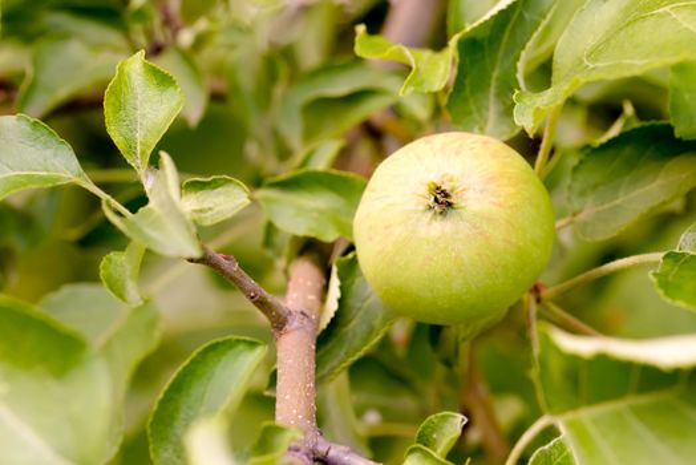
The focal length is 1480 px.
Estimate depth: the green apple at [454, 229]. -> ~46 centimetres
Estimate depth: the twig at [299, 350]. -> ~47 centimetres
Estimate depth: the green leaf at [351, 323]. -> ~51 centimetres
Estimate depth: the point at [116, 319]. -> ~62 centimetres
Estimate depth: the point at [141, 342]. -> ~60 centimetres
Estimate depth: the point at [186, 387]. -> ~46 centimetres
